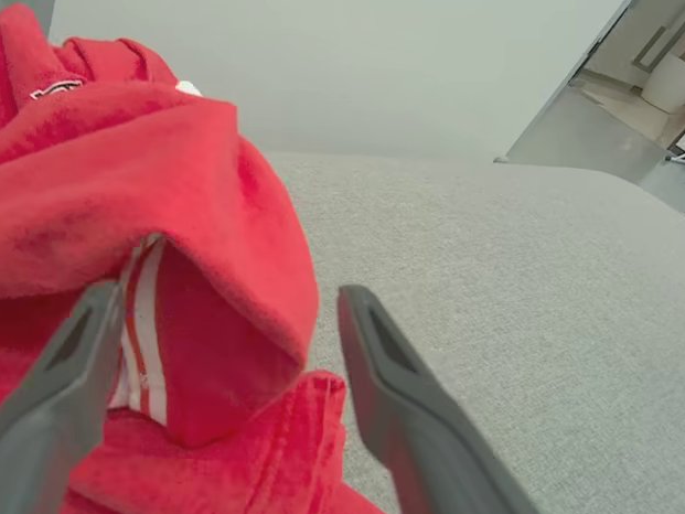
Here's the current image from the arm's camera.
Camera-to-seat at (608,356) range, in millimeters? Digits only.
410
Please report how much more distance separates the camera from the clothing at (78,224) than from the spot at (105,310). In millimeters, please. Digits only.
28
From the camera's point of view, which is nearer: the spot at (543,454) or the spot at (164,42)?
spot at (543,454)
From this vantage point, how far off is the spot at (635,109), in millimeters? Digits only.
4073
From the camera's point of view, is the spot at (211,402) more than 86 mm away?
Yes
